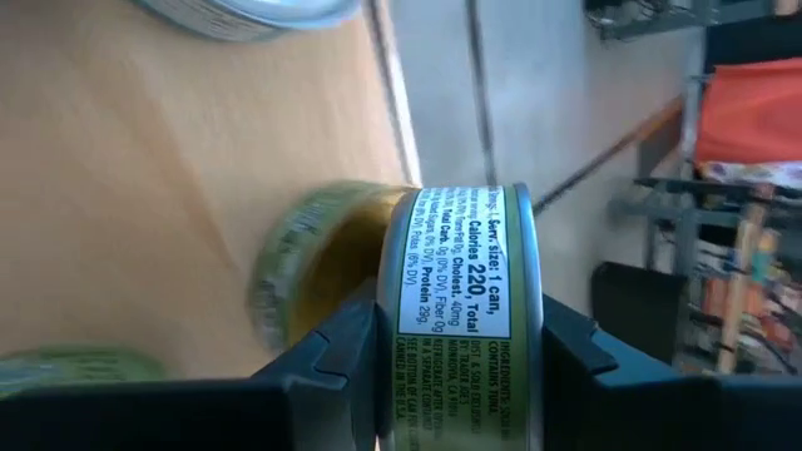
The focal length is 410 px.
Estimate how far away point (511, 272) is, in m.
0.083
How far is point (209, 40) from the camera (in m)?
0.123
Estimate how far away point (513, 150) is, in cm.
189.2
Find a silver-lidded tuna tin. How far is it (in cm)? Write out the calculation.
Position in the image: (460, 300)
Endpoints: (386, 317), (541, 317)
Apparent size = 541 - 386 = 155 px
Real size: about 3.0 cm
Distance from the camera = focal length * real size / apparent size = 410 * 3.0 / 155 = 7.9 cm
